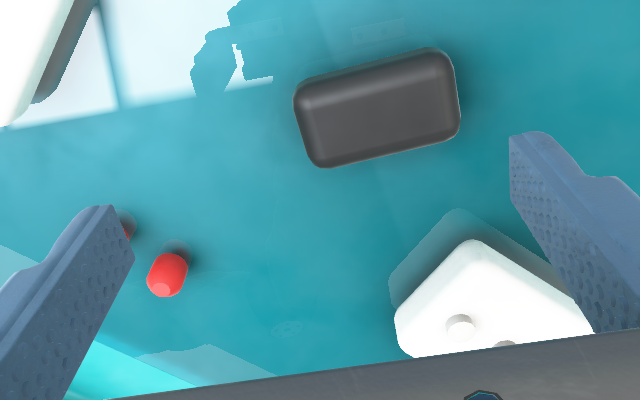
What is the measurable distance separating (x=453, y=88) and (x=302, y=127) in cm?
5.6

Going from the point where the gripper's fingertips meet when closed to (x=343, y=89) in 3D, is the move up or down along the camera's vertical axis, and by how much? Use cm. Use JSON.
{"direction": "up", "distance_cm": 3.9}

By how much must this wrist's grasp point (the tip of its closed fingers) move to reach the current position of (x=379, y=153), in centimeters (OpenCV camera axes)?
(2.5, -1.8, 4.7)

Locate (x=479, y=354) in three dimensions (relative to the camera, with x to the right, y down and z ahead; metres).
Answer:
(0.019, 0.018, 0.063)

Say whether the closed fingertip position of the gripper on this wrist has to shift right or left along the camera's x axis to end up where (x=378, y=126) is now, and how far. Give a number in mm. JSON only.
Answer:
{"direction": "right", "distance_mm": 24}

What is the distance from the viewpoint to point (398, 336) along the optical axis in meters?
0.245

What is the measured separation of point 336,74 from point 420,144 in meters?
0.040

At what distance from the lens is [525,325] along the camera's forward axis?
232 mm

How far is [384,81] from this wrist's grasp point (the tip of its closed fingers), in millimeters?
59

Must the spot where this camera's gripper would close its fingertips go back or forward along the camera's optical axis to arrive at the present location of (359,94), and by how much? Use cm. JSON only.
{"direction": "forward", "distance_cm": 3.6}

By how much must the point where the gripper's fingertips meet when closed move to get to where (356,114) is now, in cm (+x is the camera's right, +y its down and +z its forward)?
(1.6, -3.1, 3.9)

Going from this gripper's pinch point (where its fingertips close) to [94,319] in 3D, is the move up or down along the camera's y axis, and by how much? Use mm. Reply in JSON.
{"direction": "down", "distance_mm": 30}

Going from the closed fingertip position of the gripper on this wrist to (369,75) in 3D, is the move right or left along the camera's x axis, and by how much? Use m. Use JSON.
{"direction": "right", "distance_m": 0.020}

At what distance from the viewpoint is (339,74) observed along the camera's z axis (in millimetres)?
193

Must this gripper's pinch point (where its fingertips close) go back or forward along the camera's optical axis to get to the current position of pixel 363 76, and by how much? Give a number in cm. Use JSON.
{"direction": "forward", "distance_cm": 3.6}

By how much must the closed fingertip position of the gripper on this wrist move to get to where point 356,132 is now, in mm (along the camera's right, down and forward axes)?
(16, -25, 42)

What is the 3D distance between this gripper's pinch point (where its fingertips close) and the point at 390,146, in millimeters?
57

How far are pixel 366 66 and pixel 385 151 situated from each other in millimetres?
32

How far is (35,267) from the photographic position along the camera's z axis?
0.127m

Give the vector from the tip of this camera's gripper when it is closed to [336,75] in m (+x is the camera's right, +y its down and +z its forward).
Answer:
(0.009, -0.045, 0.040)
